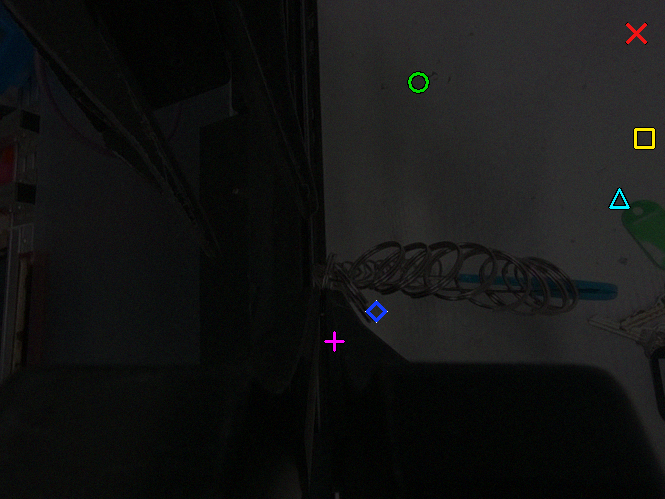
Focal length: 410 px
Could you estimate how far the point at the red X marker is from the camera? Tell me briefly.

271 millimeters, roughly.

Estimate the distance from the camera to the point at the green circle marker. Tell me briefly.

Somewhere near 346 millimeters.

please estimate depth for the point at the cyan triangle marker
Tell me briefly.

Looks like 266 millimeters.

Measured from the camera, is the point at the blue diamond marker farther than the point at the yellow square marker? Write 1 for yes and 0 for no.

1

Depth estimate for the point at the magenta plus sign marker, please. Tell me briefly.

Roughly 96 millimeters from the viewpoint.

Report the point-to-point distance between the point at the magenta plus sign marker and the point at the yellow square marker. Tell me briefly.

Approximately 279 millimeters.

